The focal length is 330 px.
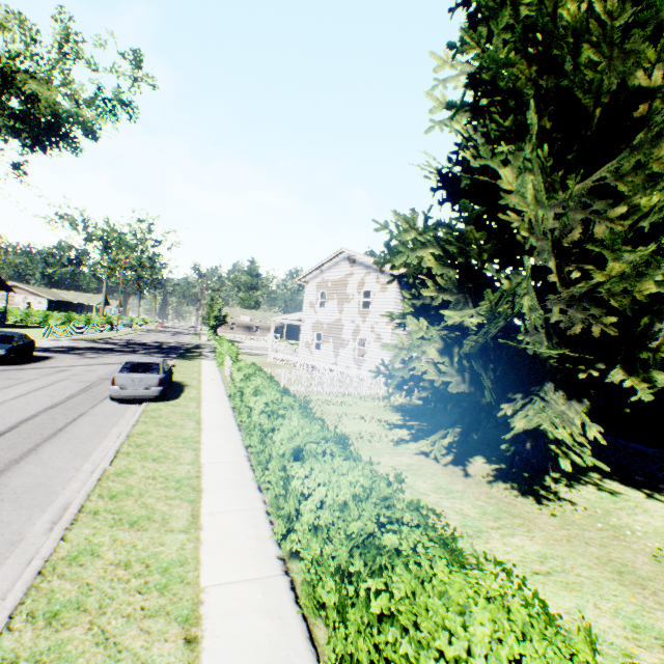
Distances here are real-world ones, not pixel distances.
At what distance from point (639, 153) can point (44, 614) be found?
36.9ft

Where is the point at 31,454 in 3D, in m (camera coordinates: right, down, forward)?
(-6.99, 2.86, 7.73)

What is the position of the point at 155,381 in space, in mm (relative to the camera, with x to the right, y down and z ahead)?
(-6864, 1912, 12883)

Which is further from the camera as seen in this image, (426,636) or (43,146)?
(43,146)

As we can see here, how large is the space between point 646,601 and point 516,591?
15.5 ft

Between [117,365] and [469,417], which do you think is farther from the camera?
[117,365]

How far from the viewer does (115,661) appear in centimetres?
327

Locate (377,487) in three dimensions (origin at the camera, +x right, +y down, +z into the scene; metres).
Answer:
(0.54, 1.85, 3.97)

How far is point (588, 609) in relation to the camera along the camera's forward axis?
4.73 metres

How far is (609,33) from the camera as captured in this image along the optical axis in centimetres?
691

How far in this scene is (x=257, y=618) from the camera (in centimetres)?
391

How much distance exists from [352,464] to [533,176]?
6878 mm

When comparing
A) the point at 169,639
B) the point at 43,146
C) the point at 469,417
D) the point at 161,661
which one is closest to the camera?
the point at 161,661

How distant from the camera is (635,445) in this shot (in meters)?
10.4

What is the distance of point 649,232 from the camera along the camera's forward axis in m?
8.02

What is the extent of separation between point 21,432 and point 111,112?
22041 mm

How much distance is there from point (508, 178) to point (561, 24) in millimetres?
5694

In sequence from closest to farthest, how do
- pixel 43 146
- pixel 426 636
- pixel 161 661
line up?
1. pixel 426 636
2. pixel 161 661
3. pixel 43 146

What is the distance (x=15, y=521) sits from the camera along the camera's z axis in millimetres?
5352

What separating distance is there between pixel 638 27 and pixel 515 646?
12240mm

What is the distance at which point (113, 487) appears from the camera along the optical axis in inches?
255

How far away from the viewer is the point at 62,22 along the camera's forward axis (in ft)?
66.4

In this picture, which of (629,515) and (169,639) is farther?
(629,515)
